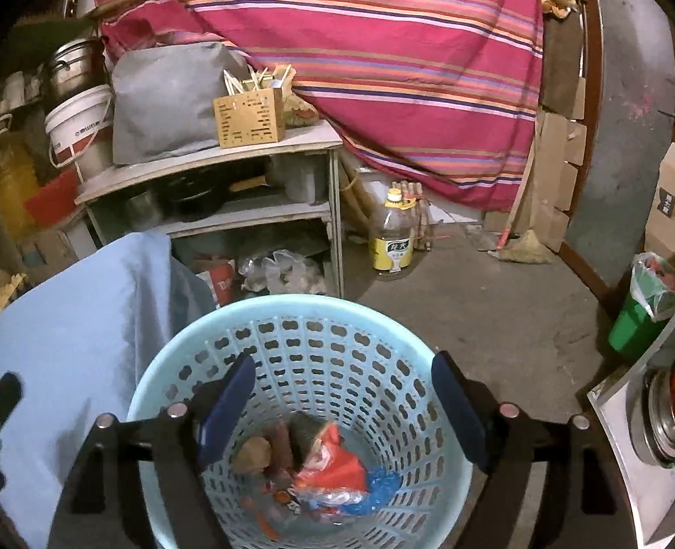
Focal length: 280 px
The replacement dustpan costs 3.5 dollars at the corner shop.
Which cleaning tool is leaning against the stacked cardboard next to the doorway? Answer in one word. Broom
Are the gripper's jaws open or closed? Open, spread wide apart
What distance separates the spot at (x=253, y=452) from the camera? 266 mm
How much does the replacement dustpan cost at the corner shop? 3.5 dollars
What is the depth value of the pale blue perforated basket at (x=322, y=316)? 249 mm
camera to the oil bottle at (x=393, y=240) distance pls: 927 mm
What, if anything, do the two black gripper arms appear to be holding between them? They are on either side of a light blue plastic basket.
